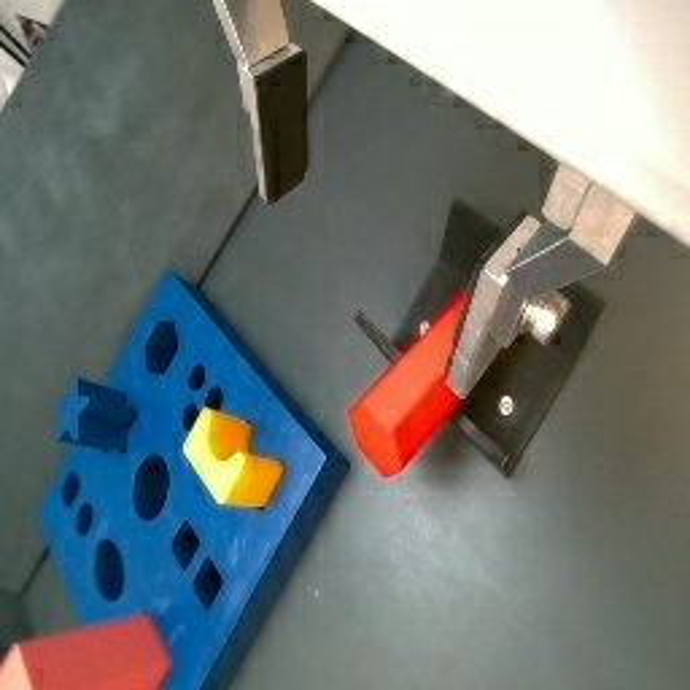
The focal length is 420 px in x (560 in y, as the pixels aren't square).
Question: How far away does the surface at (623,623) sit from the point where this was shot?
Answer: It's roughly 0.260 metres from the lens.

Question: does the surface at (25,513) sit further than 1 metre away from the lens
(yes/no)
Answer: No

Question: In this image, which is closer: the surface at (588,316) or the surface at (109,518)?
Answer: The closer one is the surface at (588,316).

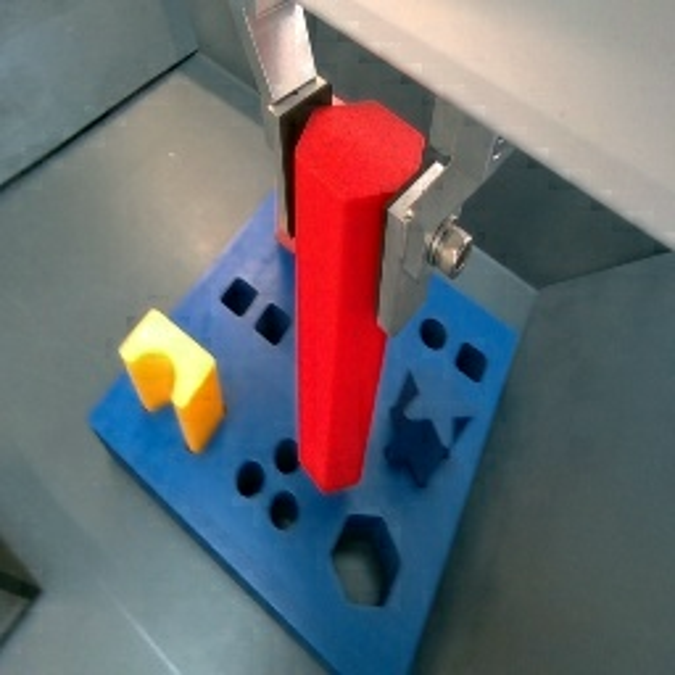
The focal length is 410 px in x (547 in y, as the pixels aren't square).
Question: How far away does the surface at (328,636) sit from the point where this was shot?
Answer: It's roughly 0.229 metres from the lens.

Question: does the surface at (383,325) sit further than 0.07 metres away from the lens
(yes/no)
Answer: Yes

Question: In this image, which is closer: the surface at (46,238) or the surface at (180,30)?
Answer: The closer one is the surface at (46,238).

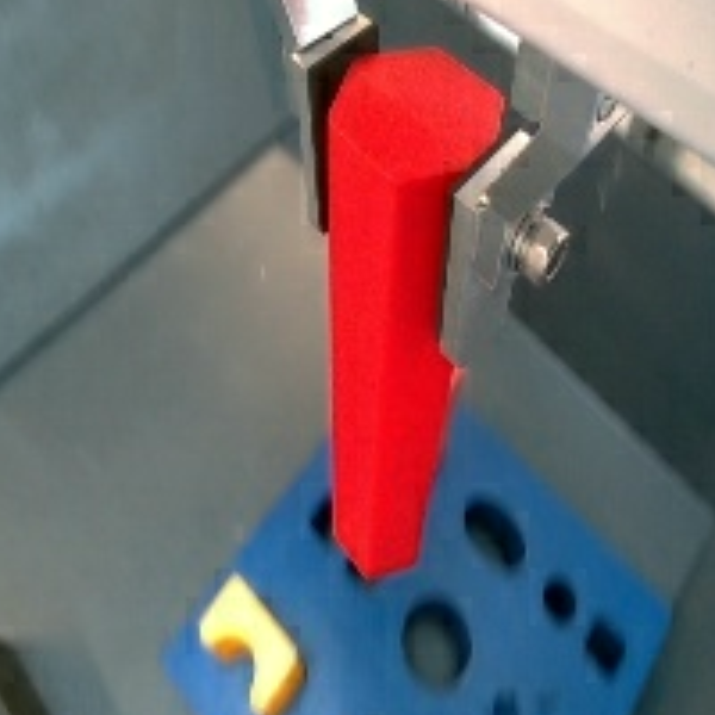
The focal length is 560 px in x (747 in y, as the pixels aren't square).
Question: How far away does the surface at (563,520) sit from the point where this was shot?
Answer: It's roughly 0.369 metres from the lens.

Question: does the surface at (105,523) sit further than 0.6 metres away from the lens
(yes/no)
Answer: No

Question: In this image, which is closer: the surface at (30,109) or the surface at (523,509)?
Answer: The closer one is the surface at (523,509).

